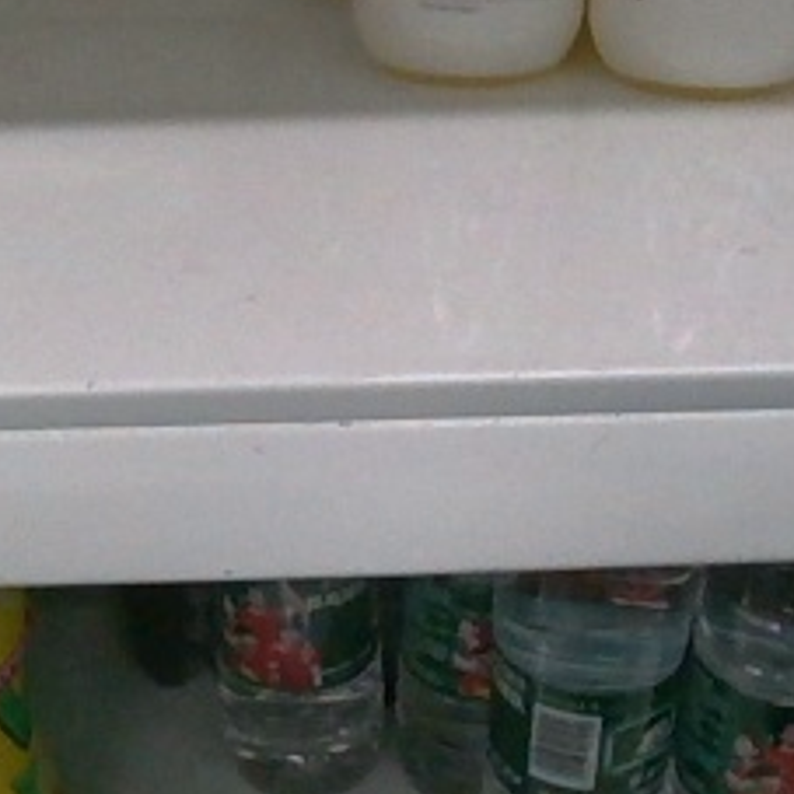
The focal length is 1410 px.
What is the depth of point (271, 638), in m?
0.515
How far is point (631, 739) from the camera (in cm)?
45.2
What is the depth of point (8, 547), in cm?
25.3
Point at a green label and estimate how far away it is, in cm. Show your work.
Location: (582, 757)
Edge pixels: (491, 726), (665, 766)
Span in pixels = √((665 - 491)² + (766 - 726)²) = 179 px
Real span ≈ 5.9 cm
Distance = focal length × real span / span in pixels = 1410 × 5.9 / 179 = 46.5 cm
